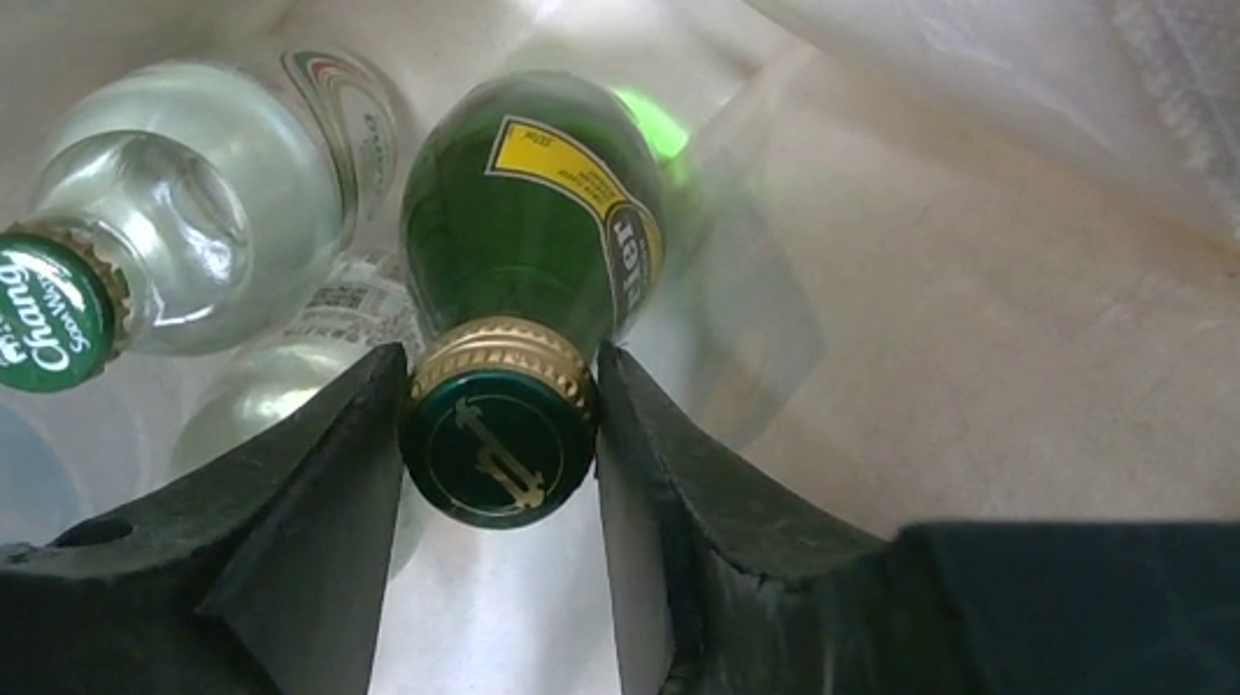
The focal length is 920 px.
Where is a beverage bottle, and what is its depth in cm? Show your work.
Position in the image: (203, 187)
Edges: (136, 73), (205, 351)
Span in the image = √((205 − 136)² + (351 − 73)²) = 286 px
Physical span ≈ 6.0 cm
Distance = focal length × physical span ÷ span in the image = 920 × 6.0 ÷ 286 = 19.3 cm
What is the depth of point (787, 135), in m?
0.228
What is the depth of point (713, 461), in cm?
9.5
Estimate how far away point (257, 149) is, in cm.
19.2
